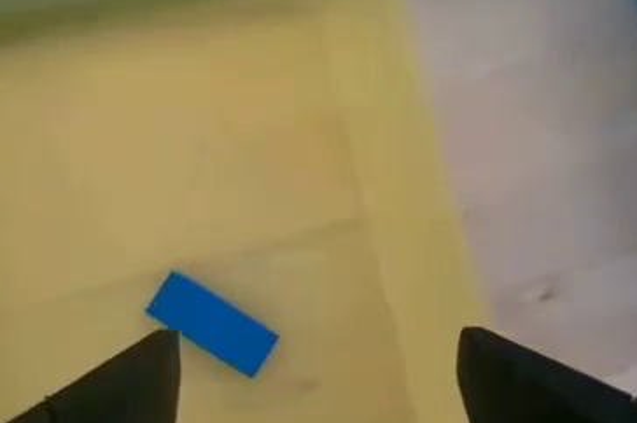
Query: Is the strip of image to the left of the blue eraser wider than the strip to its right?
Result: No.
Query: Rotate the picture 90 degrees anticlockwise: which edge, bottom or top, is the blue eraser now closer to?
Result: Bottom.
